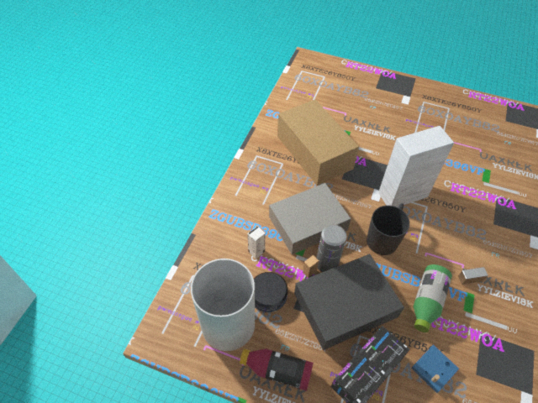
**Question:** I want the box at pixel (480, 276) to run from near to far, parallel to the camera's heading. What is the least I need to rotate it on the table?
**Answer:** Roughly 79°

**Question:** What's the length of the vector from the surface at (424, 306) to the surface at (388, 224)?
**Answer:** Roughly 229 mm

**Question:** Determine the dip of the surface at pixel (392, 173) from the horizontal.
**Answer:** Roughly 90°

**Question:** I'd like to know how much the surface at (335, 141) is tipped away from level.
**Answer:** Roughly 0°

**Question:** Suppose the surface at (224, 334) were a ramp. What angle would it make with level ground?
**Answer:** Roughly 90°

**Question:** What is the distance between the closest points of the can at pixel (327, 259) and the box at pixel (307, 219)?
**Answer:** Roughly 32 mm

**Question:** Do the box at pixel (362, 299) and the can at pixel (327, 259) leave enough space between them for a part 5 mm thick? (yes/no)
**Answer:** Yes

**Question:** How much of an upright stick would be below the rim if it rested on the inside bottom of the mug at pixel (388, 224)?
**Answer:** Roughly 89 mm

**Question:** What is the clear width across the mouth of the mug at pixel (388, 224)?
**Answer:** Roughly 83 mm

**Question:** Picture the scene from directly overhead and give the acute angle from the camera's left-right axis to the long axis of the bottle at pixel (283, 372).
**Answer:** Roughly 16°

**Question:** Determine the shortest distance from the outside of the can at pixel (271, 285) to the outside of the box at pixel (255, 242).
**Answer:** Roughly 54 mm

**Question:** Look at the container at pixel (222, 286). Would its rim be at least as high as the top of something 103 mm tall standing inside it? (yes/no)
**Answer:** Yes

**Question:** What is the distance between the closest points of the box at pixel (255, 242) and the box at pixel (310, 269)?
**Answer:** Roughly 103 mm

